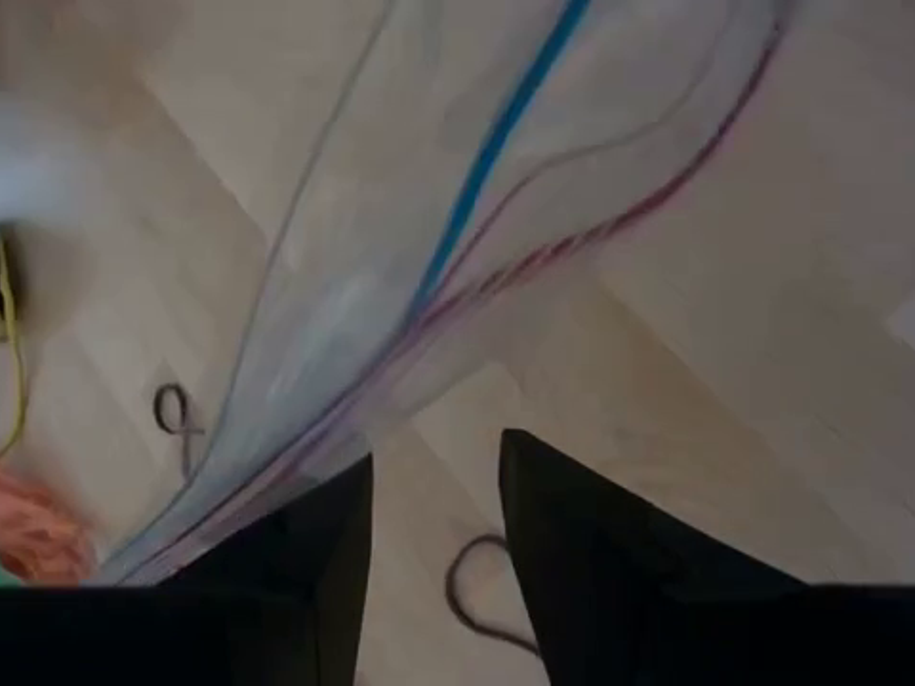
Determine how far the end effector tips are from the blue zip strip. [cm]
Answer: The gap is 13.9 cm.
